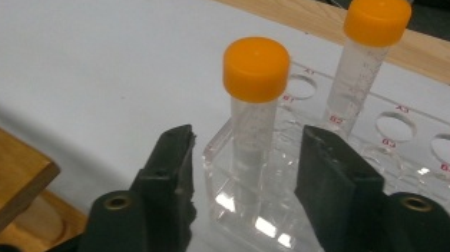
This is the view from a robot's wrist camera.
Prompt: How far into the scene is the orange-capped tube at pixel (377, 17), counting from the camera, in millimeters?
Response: 108 mm

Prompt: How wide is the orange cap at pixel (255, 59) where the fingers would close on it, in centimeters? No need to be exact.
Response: 2 cm

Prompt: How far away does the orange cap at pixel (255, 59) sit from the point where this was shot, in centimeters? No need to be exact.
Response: 9 cm

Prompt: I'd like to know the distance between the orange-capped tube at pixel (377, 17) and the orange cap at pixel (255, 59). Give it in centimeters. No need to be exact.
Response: 5 cm

